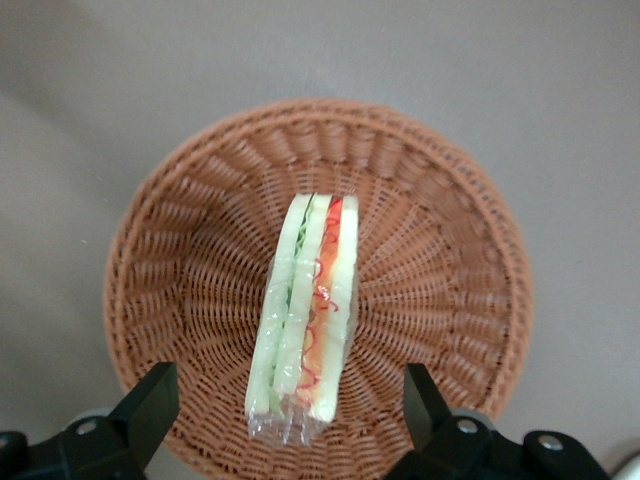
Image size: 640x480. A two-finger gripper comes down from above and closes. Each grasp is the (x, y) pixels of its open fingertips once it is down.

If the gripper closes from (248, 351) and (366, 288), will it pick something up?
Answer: No

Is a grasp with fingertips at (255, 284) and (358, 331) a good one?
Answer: Yes

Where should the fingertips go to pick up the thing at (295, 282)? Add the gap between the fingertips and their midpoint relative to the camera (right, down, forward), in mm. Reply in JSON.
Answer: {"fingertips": [[246, 299], [370, 317]], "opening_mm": 74, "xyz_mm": [-9, 37, 230]}

